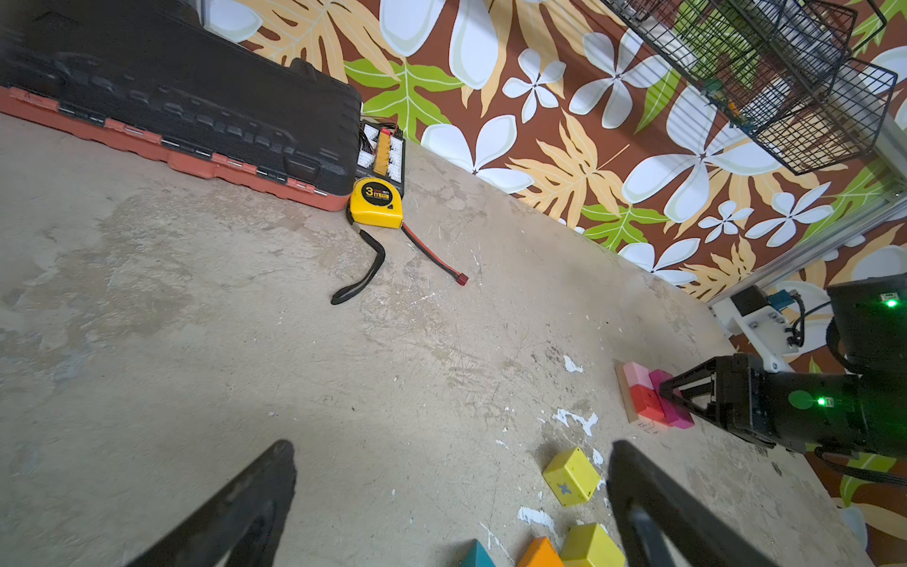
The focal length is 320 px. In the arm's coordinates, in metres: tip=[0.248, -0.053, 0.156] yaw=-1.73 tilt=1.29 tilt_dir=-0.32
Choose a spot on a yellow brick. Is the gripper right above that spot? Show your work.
Yellow brick: pixel (571, 475)
Spot straight below the gripper: (326, 541)
Gap right in the image: about 0.181 m
Gap up in the image: about 0.047 m
Image right, in the arm's axes = (cos(yaw), sin(yaw)) = (cos(-1.73), sin(-1.73)) = (-0.159, -0.987)
Image up, in the arm's axes = (-sin(yaw), cos(yaw)) = (0.987, -0.159)
Move = gap right * image right + gap up * image up = 0.181 * (-0.159, -0.987) + 0.047 * (0.987, -0.159) = (0.018, -0.186) m
New position = tip + move = (0.248, -0.053) + (0.018, -0.186) = (0.266, -0.239) m
Length of the move = sqrt(0.018^2 + (-0.186)^2) = 0.187 m
Lined up (within 0.02 m)? 0.187 >= 0.02, so no
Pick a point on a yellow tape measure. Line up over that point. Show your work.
Yellow tape measure: pixel (376, 205)
Spot straight below the gripper: (326, 541)
Gap right in the image: about -0.025 m (measured in the arm's xy plane; from this camera angle, the point appears right of the landing spot)
Gap up in the image: about 0.273 m
Image right, in the arm's axes = (cos(yaw), sin(yaw)) = (cos(-1.73), sin(-1.73)) = (-0.159, -0.987)
Image up, in the arm's axes = (-sin(yaw), cos(yaw)) = (0.987, -0.159)
Move = gap right * image right + gap up * image up = -0.025 * (-0.159, -0.987) + 0.273 * (0.987, -0.159) = (0.273, -0.019) m
New position = tip + move = (0.248, -0.053) + (0.273, -0.019) = (0.521, -0.072) m
Length of the move = sqrt(0.273^2 + (-0.019)^2) = 0.274 m
Lined up before moving (within 0.02 m)? 0.274 >= 0.02, so no
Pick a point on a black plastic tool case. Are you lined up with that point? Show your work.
Black plastic tool case: pixel (127, 64)
Spot straight below the gripper: (326, 541)
Gap right in the image: about -0.237 m
Gap up in the image: about 0.260 m
Image right, in the arm's axes = (cos(yaw), sin(yaw)) = (cos(-1.73), sin(-1.73)) = (-0.159, -0.987)
Image up, in the arm's axes = (-sin(yaw), cos(yaw)) = (0.987, -0.159)
Move = gap right * image right + gap up * image up = -0.237 * (-0.159, -0.987) + 0.260 * (0.987, -0.159) = (0.294, 0.193) m
New position = tip + move = (0.248, -0.053) + (0.294, 0.193) = (0.542, 0.140) m
Length of the move = sqrt(0.294^2 + 0.193^2) = 0.352 m
Lined up (within 0.02 m)? 0.352 >= 0.02, so no
